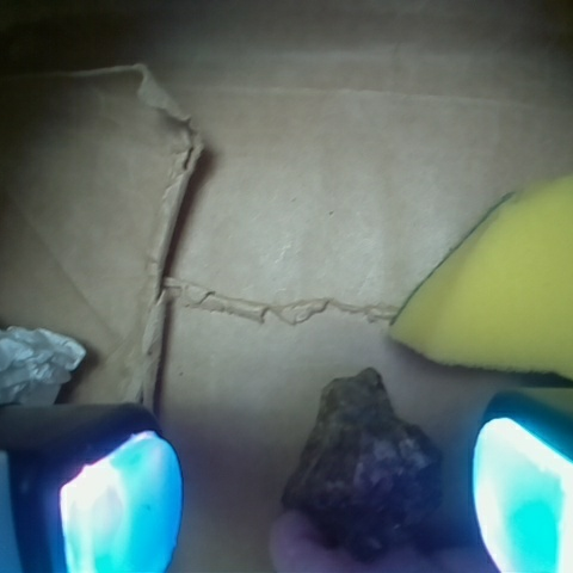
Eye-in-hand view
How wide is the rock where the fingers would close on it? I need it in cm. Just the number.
2.9
